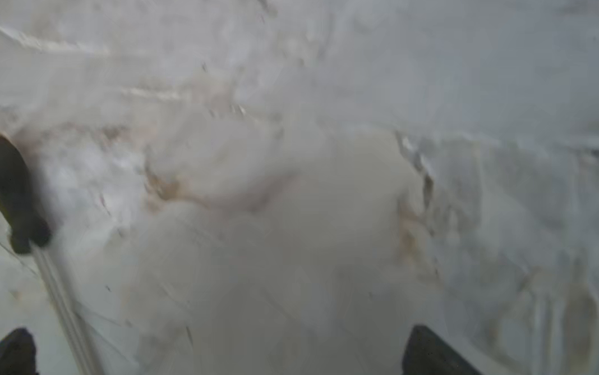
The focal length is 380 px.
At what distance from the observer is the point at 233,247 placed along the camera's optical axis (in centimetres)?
19.2

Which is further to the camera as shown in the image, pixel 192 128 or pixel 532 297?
pixel 192 128

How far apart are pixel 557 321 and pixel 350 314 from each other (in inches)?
2.95

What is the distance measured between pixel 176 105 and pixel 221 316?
4.91 inches

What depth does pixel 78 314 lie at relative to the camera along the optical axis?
183 mm

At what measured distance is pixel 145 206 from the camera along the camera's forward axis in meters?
0.204

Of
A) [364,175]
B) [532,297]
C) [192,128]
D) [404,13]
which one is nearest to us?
[532,297]

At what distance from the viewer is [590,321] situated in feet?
0.572

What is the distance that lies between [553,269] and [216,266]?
140 mm

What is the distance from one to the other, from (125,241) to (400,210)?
0.141m

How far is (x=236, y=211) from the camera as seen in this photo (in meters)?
0.199

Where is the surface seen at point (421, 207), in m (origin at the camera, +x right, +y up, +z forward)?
(0.054, -0.007, 0.195)

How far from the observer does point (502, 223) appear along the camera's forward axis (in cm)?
19.1

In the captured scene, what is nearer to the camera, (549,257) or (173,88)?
(549,257)

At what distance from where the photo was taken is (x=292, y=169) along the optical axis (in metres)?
0.208

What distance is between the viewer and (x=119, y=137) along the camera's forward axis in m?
0.225

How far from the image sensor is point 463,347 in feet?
0.564

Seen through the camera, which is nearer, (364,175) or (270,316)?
(270,316)

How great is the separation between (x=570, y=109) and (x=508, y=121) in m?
0.028

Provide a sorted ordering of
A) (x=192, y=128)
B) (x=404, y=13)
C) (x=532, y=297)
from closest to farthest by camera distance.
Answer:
1. (x=532, y=297)
2. (x=192, y=128)
3. (x=404, y=13)

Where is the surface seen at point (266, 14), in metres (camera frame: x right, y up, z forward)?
(-0.024, 0.116, 0.259)

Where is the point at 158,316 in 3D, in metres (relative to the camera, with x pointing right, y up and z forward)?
(-0.068, -0.057, 0.180)

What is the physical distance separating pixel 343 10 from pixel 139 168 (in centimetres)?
16.6
